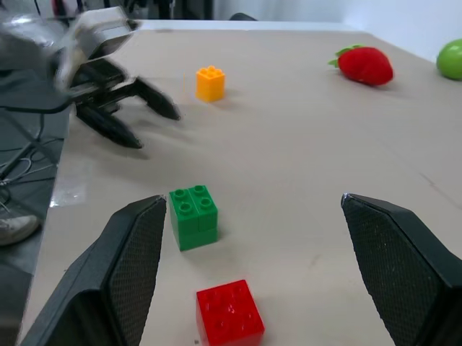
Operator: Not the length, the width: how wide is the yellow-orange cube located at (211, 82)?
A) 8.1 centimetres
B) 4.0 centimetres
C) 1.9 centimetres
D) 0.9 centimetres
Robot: B) 4.0 centimetres
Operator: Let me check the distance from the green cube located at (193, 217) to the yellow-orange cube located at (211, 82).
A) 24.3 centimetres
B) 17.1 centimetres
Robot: A) 24.3 centimetres
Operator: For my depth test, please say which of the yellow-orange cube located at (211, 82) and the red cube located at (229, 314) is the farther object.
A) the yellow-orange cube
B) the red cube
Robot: A) the yellow-orange cube
